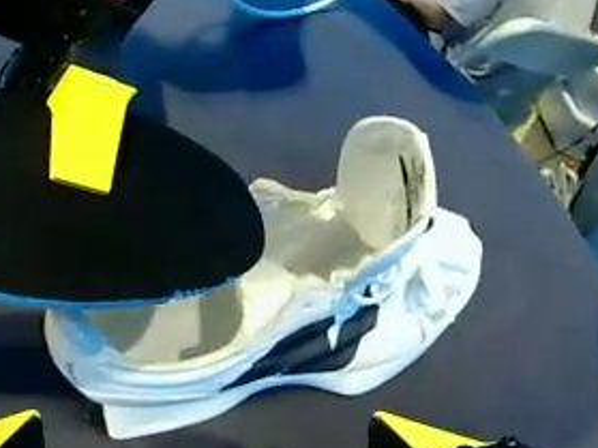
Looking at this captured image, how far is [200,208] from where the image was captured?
16.8 cm

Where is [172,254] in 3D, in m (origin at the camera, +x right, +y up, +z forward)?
(-0.042, -0.010, 0.146)

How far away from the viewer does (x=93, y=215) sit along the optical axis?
12.9 centimetres

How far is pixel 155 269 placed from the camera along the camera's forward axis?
0.137 meters

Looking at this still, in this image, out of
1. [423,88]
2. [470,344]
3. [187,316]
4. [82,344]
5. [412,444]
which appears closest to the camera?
[412,444]

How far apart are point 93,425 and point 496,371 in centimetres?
29.0

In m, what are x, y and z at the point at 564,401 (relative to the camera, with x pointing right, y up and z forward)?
(0.227, -0.138, 0.308)

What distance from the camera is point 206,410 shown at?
24.6 cm

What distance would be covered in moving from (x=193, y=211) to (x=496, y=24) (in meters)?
0.932

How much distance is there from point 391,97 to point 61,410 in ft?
1.443

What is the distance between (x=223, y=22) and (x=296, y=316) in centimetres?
45.9

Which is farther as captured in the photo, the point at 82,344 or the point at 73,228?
the point at 82,344

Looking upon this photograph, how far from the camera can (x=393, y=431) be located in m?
0.097

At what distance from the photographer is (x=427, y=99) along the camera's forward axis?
0.501m

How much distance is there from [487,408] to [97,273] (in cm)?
29.2

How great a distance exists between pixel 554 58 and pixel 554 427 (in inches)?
34.96

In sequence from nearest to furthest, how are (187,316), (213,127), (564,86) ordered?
(187,316)
(213,127)
(564,86)

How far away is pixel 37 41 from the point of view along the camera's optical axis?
0.579 ft

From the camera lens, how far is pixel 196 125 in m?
0.410

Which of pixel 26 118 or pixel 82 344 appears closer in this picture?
pixel 26 118

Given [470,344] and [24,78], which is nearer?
[24,78]

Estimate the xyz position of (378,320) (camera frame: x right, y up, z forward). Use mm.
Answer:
(47, -55, 258)

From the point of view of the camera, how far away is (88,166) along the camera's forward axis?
5.25 inches
